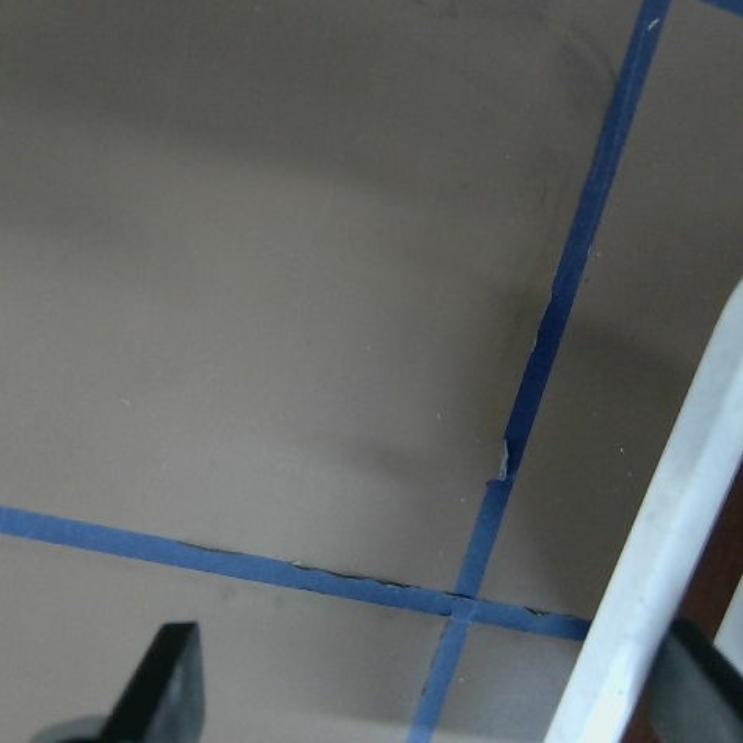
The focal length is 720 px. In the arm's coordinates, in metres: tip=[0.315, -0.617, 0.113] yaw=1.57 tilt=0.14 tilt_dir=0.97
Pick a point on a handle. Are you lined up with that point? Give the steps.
Handle: pixel (714, 444)
Spot straight below the gripper: (360, 470)
Error right in the image ≈ 0.058 m
Error up in the image ≈ 0.045 m
Image right, in the arm's axes = (cos(yaw), sin(yaw)) = (cos(1.57), sin(1.57)) = (0.001, 1.000)
Image up, in the arm's axes = (-sin(yaw), cos(yaw)) = (-1.000, 0.001)
Move = error right × image right + error up × image up = 0.058 × (0.001, 1.000) + 0.045 × (-1.000, 0.001) = (-0.045, 0.058) m
Target = tip + move = (0.315, -0.617) + (-0.045, 0.058) = (0.270, -0.559) m
Distance to move = √((-0.045)² + 0.058²) = 0.073 m
Lined up (within 0.02 m)? 0.073 ≥ 0.02, so no
